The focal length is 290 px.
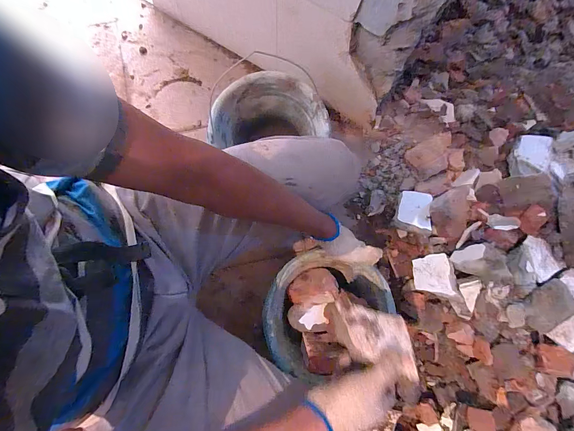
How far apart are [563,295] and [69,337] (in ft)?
2.438

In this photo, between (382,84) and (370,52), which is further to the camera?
(382,84)

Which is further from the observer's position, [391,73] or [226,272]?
[226,272]

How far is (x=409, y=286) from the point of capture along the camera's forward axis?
0.712 m

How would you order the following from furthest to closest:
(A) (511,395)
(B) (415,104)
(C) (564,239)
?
(B) (415,104), (C) (564,239), (A) (511,395)

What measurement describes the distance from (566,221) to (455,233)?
8.04 inches

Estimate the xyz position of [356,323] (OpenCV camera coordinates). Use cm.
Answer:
(10.6, 16.6, 44.5)

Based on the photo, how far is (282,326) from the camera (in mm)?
613

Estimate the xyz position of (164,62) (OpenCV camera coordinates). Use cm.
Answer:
(-35.8, -44.7, 84.5)

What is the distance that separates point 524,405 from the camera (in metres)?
0.526

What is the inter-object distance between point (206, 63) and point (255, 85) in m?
0.278

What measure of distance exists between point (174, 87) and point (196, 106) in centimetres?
8.4

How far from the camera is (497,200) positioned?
0.677m

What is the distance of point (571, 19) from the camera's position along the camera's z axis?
0.820m

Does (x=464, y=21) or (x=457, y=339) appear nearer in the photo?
(x=457, y=339)

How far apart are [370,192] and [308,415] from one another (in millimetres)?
549

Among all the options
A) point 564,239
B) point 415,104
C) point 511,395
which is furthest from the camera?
point 415,104

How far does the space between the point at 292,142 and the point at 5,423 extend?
0.470 metres

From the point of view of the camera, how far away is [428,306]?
2.114 ft

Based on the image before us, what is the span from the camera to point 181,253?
17.89 inches

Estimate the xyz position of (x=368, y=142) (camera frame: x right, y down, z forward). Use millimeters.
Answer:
(229, -205, 813)

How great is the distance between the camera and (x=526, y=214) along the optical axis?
0.639 meters

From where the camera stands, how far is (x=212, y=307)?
0.712 meters
